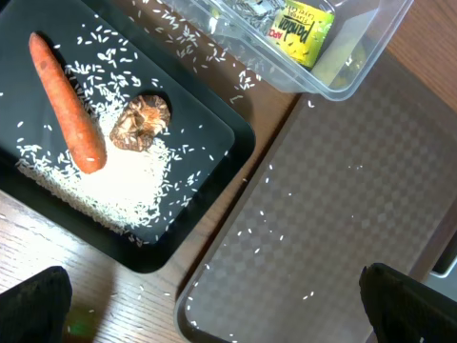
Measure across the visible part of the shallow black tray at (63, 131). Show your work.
Physical size ≈ 19.5 cm
Opposite edges: (22, 200), (131, 21)
Size in the image = √((131 − 22)² + (200 − 21)²) = 210 px
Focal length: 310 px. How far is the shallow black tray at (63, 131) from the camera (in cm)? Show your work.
Depth = focal length × physical size / size in the image = 310 × 19.5 / 210 = 28.8 cm
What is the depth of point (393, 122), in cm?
38.6
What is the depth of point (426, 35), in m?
0.380
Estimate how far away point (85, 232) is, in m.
0.308
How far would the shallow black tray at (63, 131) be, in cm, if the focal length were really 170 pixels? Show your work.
Depth = focal length × physical size / size in the image = 170 × 19.5 / 210 = 15.8 cm
